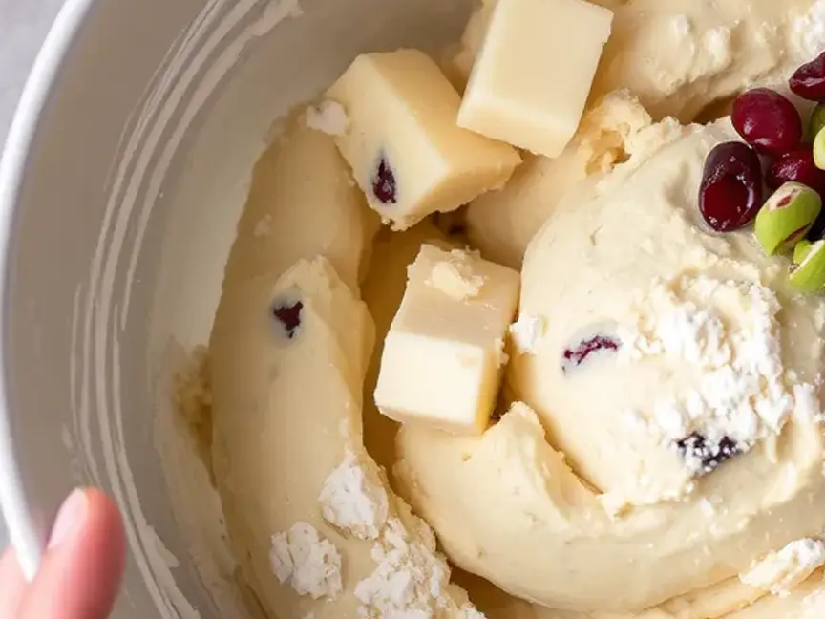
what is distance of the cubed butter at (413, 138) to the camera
27.1cm

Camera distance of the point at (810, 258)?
25.7cm

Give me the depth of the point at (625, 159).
27.7cm

